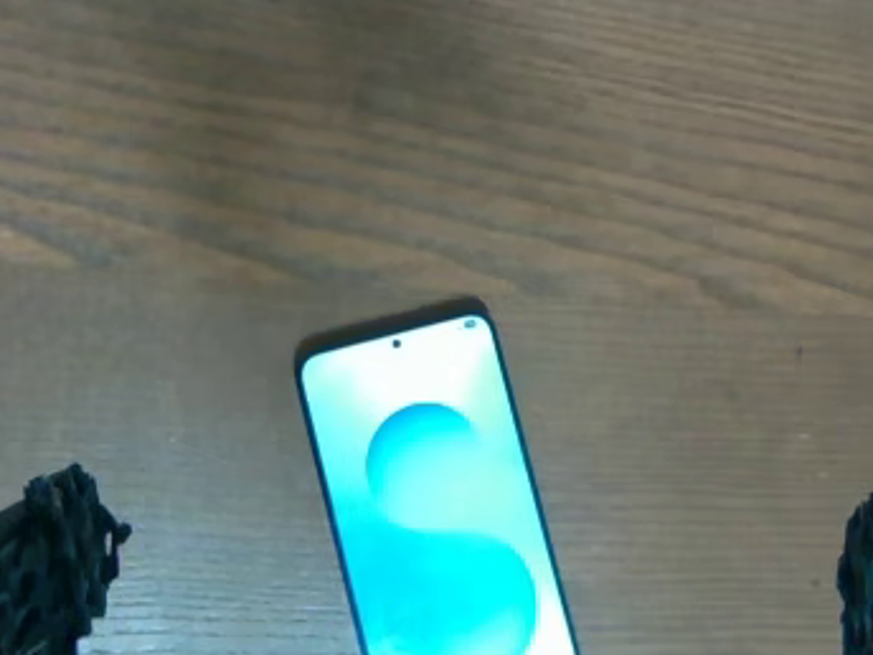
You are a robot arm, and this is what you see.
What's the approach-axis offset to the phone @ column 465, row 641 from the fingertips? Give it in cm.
13
